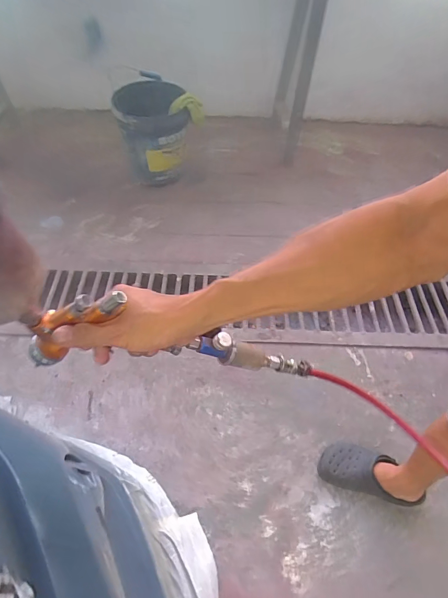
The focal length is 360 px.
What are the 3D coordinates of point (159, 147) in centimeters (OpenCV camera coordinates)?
(-26.7, -62.6, 149.6)

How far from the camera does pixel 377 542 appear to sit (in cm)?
92.2

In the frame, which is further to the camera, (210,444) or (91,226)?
(91,226)

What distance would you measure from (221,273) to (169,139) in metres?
0.62

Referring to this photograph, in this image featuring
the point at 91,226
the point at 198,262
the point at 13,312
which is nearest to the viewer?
the point at 13,312

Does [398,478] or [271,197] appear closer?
[398,478]

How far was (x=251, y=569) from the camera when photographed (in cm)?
88.2

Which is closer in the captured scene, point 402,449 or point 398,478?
point 398,478

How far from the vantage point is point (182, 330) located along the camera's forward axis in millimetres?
374

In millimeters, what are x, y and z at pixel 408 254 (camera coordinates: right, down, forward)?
(154, -37, 302)

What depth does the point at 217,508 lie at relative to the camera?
943 millimetres

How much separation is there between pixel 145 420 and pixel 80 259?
67.7cm

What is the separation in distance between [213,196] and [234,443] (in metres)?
1.03

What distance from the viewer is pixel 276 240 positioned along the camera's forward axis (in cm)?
145.0

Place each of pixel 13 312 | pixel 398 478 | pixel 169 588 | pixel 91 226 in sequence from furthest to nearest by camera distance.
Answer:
pixel 91 226 > pixel 398 478 > pixel 169 588 > pixel 13 312

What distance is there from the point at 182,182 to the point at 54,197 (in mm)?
557

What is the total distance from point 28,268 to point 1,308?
0.04 metres

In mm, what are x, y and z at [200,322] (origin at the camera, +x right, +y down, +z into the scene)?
(-24, 24, 371)

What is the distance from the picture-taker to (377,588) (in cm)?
86.3

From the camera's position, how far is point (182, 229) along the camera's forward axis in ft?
4.86

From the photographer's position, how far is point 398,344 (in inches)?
46.91

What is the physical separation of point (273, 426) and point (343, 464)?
0.678 feet

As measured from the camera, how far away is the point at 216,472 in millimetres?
976
